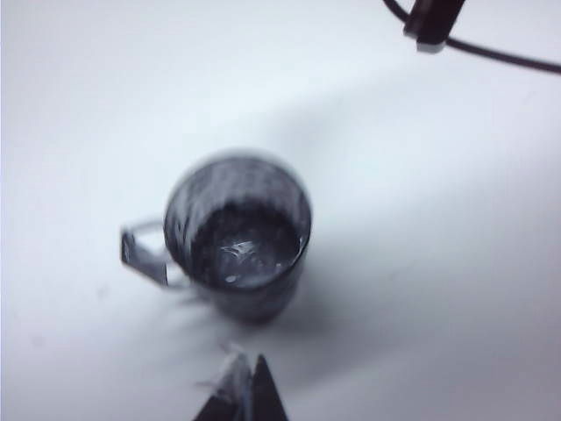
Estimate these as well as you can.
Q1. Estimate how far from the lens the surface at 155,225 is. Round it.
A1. About 31 cm from the camera.

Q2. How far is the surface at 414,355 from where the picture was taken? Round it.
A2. About 28 cm from the camera.

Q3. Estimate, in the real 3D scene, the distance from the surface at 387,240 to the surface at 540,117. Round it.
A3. The distance is about 18 cm.

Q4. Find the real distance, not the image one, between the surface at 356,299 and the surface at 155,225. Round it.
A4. 16 cm

